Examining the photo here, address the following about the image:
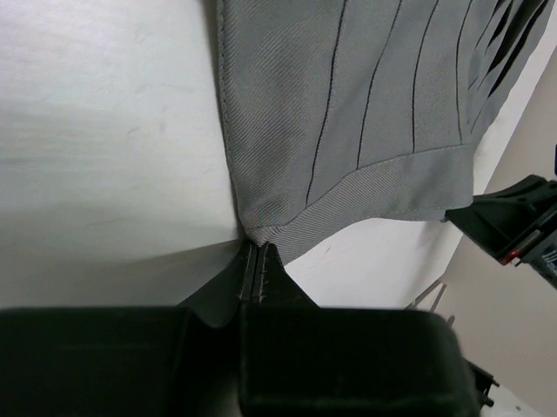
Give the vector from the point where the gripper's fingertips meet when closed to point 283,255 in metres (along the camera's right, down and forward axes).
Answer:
(0.011, 0.005, 0.017)

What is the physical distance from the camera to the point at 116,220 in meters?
0.101

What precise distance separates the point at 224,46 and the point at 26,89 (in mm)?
53

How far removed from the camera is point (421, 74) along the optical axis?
19.3 centimetres

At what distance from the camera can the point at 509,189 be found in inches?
15.46

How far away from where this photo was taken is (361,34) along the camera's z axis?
0.449ft

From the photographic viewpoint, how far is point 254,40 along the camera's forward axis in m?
0.105

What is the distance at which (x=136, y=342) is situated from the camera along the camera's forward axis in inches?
1.26

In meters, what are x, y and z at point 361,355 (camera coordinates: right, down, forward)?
(0.008, 0.013, 0.031)

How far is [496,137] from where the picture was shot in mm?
544

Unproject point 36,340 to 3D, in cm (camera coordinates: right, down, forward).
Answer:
(-2.2, 1.2, 3.2)

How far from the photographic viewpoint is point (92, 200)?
3.65 inches

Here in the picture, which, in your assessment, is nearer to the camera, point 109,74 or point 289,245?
point 109,74

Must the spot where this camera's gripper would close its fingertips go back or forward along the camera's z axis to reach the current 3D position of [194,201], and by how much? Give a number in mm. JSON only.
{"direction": "back", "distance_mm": 28}

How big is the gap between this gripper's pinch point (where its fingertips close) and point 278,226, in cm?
1.3

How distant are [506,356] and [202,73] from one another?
2.875 feet

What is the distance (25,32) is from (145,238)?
63mm

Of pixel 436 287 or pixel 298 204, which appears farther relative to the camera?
pixel 436 287

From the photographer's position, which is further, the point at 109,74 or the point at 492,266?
the point at 492,266

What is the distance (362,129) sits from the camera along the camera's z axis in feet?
0.578

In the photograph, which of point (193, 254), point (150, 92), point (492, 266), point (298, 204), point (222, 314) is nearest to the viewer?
point (222, 314)

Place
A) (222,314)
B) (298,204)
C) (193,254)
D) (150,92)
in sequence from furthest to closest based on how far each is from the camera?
1. (298,204)
2. (193,254)
3. (150,92)
4. (222,314)

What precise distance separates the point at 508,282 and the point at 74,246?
81.9 cm

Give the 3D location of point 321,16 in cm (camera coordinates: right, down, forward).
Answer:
(1.7, -6.7, 11.7)

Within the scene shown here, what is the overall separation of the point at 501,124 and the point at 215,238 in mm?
573

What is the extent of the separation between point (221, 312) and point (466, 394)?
5.4 cm

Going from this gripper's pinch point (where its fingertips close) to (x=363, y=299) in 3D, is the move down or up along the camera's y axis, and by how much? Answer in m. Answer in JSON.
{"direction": "down", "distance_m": 0.074}
